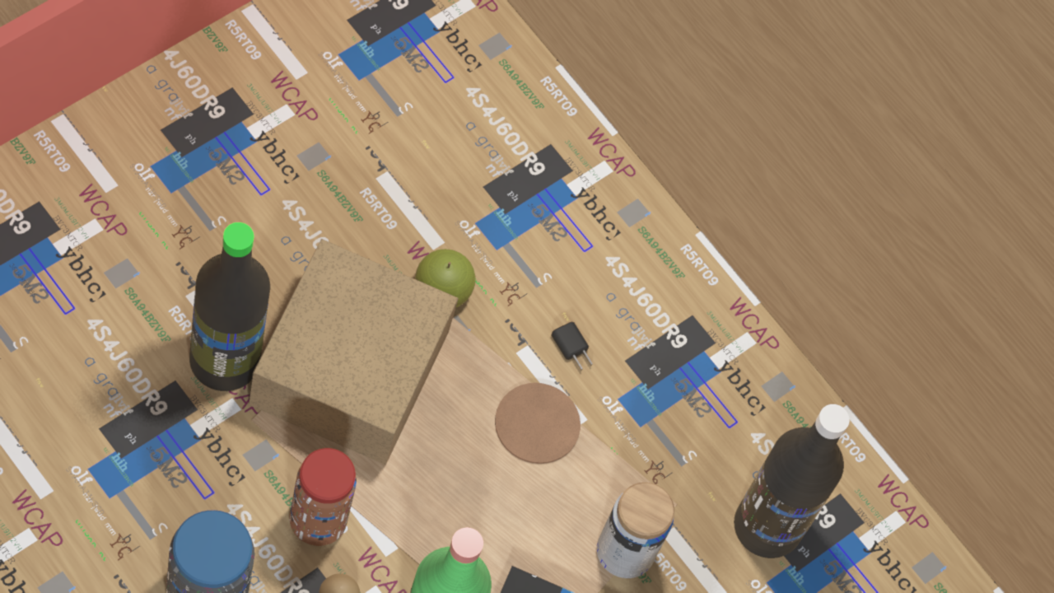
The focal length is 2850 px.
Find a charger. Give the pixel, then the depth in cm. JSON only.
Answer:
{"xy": [571, 343], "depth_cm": 312.0}

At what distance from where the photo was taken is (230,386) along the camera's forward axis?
304.6 centimetres

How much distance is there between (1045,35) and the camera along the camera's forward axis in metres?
4.465

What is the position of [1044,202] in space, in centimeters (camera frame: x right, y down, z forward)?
(78.7, -14.3, 433.7)

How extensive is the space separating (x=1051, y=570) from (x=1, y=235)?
5.610ft

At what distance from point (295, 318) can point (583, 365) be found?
334 millimetres

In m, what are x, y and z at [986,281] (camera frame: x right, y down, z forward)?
(0.686, -0.023, 4.265)

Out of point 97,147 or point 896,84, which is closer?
point 97,147

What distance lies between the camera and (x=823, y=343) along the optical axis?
13.723ft

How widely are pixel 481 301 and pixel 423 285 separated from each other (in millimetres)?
119

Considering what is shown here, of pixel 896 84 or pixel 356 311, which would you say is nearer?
pixel 356 311

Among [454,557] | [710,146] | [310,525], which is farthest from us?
[710,146]

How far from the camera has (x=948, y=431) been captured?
4150 millimetres

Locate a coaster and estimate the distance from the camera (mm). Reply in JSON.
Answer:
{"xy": [538, 422], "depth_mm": 3086}

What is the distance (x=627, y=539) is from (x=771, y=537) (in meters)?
0.174

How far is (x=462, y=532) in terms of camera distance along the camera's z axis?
2.703 meters

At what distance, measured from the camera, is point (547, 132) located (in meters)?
3.245

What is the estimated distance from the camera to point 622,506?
9.582ft

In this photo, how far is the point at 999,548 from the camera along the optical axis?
408.3cm
